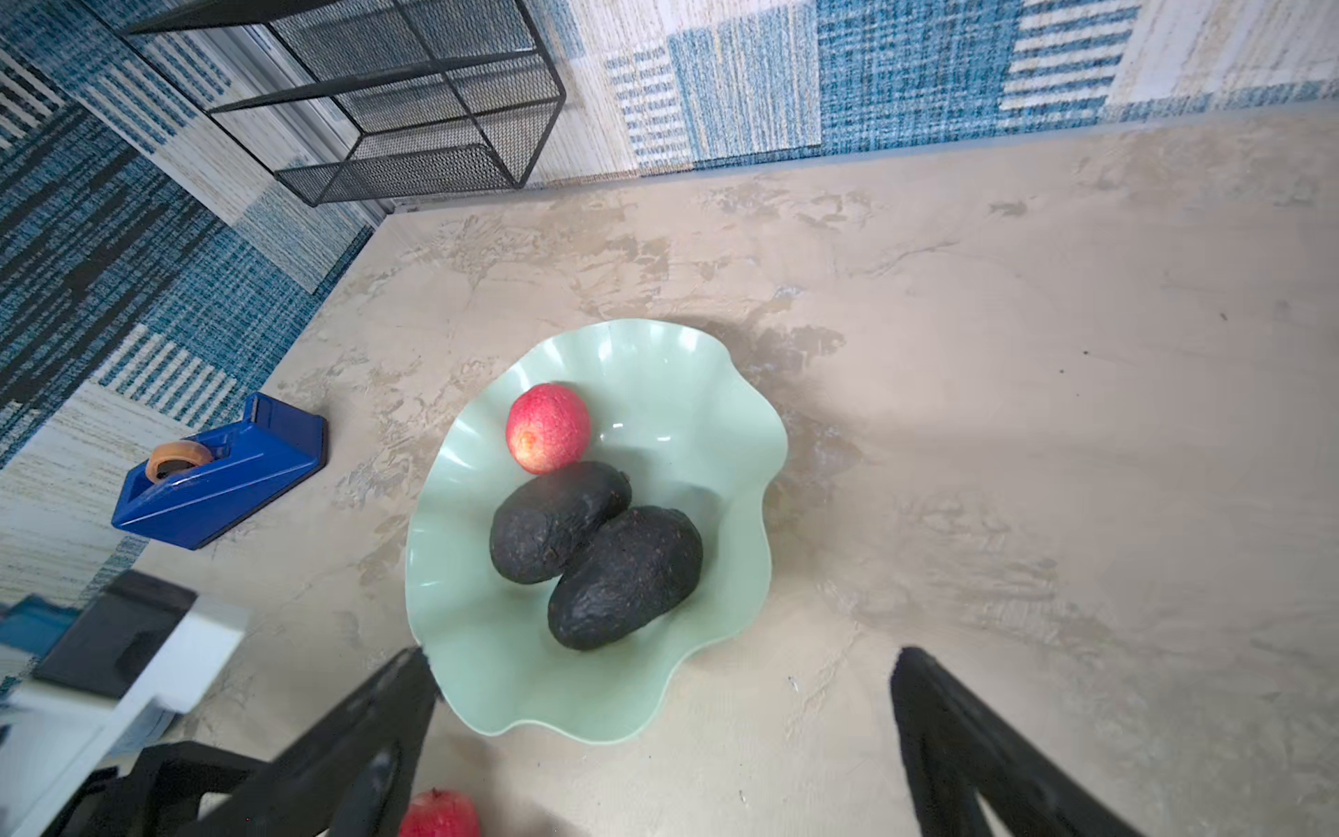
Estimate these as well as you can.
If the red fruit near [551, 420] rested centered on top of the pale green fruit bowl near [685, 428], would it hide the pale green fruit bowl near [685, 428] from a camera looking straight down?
no
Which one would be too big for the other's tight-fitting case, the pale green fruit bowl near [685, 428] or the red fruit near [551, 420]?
the pale green fruit bowl
